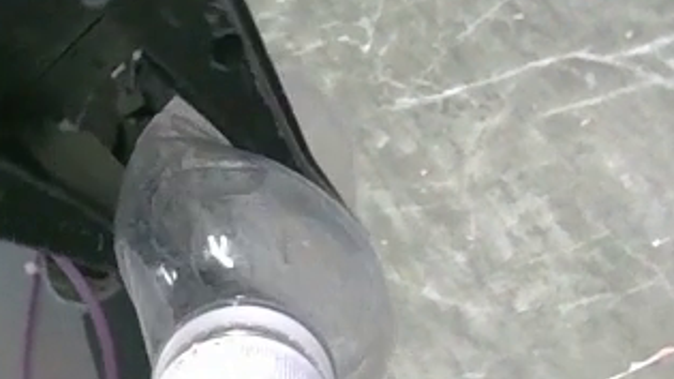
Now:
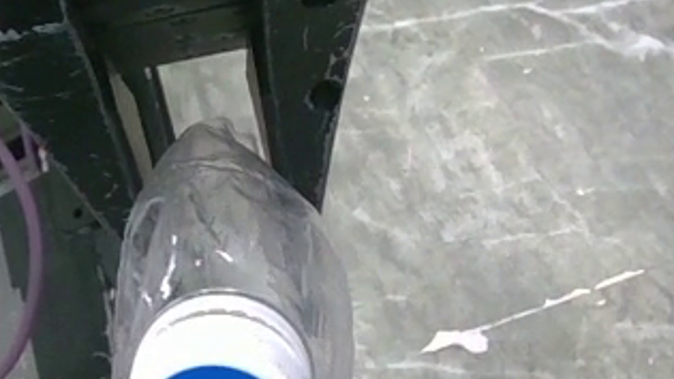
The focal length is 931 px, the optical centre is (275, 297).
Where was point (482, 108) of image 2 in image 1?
[542, 167]
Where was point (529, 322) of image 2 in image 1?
out of view
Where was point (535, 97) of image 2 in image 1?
[597, 148]
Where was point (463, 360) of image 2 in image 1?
out of view
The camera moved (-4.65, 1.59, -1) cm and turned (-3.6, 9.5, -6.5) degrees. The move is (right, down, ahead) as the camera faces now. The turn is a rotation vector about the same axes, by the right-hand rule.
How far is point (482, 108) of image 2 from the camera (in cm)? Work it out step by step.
Same point in image 1: (542, 167)
Lens distortion: small
Corrected for the turn = (542, 167) rotated by (3.6, -9.5, 6.5) degrees = (399, 134)
Parallax in x = 399 - 482 = -83 px
Pixels from centre = 399 - 275 = 124 px
Depth = (focal length * move right - pixels from centre * move ahead) / parallax = (931 * (-4.65) - 124 * (-1)) / (-83) = (-4329.15 - (-124)) / (-83) = -4205.15 / (-83) = 50.7 cm
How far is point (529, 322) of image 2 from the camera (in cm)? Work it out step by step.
Same point in image 1: out of view, so can't triangulate
Estimated depth ≈ 46.9 cm
